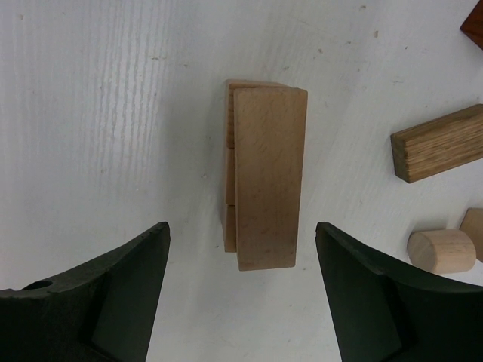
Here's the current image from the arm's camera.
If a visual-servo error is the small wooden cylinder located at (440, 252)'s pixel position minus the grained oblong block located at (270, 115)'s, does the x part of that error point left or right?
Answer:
right
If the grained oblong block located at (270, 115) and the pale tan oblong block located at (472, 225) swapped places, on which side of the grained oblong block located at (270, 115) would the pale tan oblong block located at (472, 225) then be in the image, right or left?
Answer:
left
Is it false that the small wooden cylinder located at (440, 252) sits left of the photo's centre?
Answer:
yes
